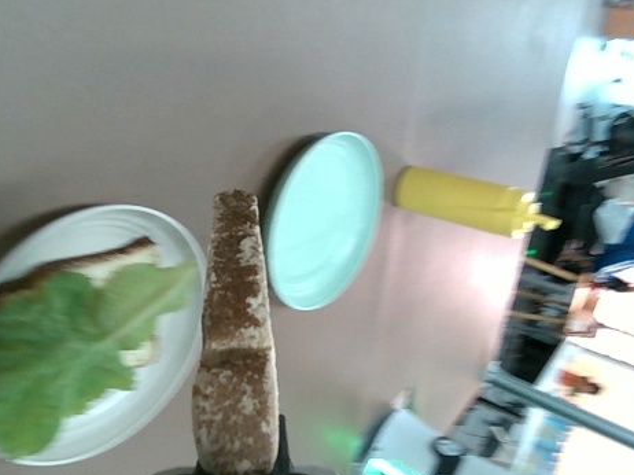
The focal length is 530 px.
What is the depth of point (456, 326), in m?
1.153
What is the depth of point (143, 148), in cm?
39.8
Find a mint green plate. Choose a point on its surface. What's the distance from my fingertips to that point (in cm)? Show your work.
Where the fingertips would meet: pixel (251, 445), depth ≈ 16.4 cm
Mint green plate: pixel (324, 207), depth ≈ 59.9 cm
Forward = object depth − fingertip depth = 59.9 − 16.4 = 43.5 cm
Right of the fingertips ≈ 5.5 cm
Down from the fingertips ≈ -10.3 cm
Total distance = √(forward² + right² + down²) = √(43.5² + 5.5² + (-10.3)²) = 45.0 cm
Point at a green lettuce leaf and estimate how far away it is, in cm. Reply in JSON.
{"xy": [43, 358], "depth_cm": 34.5}
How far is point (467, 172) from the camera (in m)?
0.935
